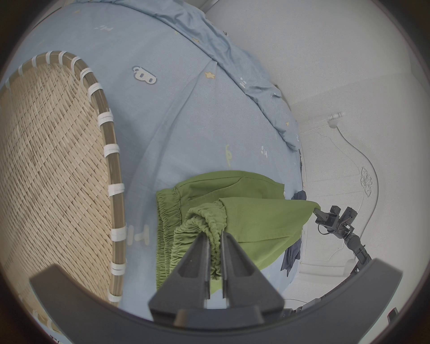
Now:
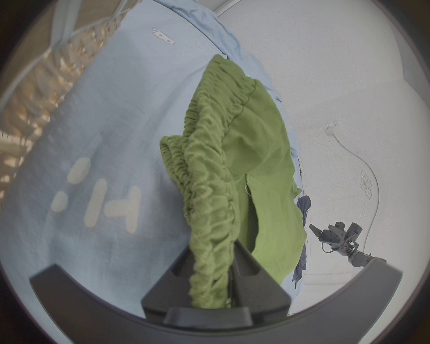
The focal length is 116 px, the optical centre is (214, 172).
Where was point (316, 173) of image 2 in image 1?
[317, 166]
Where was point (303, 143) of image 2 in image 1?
[305, 134]
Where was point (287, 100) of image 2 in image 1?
[290, 88]
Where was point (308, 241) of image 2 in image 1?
[305, 231]
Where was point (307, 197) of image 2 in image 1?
[303, 192]
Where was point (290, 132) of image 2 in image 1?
[288, 129]
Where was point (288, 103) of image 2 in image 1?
[292, 91]
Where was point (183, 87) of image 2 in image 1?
[168, 140]
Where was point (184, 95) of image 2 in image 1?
[170, 148]
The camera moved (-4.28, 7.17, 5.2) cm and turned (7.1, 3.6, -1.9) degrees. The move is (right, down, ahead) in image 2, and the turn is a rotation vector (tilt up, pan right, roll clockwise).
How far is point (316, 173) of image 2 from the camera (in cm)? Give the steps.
In image 1: (317, 166)
Lens distortion: too large to triangulate
Depth by eye ≈ 81.0 cm
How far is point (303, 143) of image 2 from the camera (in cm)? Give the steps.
In image 1: (305, 134)
Lens distortion: too large to triangulate
Depth by eye ≈ 100.8 cm
